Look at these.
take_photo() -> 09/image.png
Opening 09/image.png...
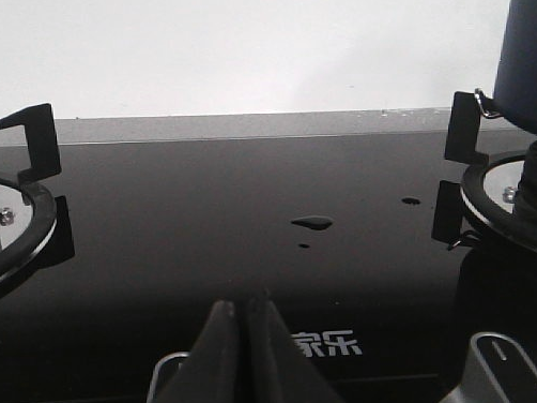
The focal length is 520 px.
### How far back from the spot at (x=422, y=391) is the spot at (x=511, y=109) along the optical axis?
The spot at (x=511, y=109) is 9.9 cm farther back.

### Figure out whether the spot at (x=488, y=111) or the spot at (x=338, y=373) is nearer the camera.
Pretty sure it's the spot at (x=338, y=373).

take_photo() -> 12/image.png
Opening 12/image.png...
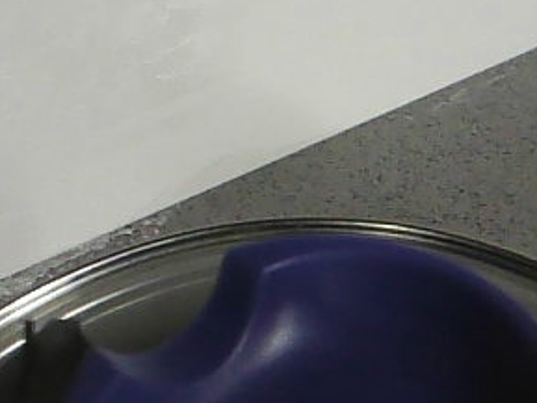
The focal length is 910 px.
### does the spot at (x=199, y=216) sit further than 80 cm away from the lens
no

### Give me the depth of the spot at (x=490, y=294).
I'd say 10.1 cm.

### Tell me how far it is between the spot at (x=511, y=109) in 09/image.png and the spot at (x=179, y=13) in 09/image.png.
32.7 cm

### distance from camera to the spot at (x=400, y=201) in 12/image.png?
Estimated at 44.3 cm.

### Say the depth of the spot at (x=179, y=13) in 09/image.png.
Depth: 50.4 cm.

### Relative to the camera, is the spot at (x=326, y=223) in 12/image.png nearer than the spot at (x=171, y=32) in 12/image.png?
yes

